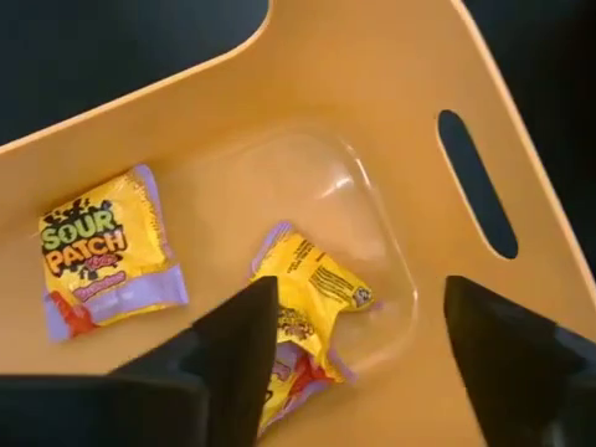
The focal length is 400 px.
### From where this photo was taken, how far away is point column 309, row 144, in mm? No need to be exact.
approximately 235 mm

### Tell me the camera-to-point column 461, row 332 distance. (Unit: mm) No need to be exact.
approximately 91 mm

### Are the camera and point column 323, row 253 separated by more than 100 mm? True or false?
true

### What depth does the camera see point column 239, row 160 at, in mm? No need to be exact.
approximately 233 mm

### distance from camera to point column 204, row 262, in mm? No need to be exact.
approximately 231 mm

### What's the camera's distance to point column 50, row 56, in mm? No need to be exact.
approximately 232 mm

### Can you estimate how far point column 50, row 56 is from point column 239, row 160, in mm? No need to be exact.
approximately 120 mm

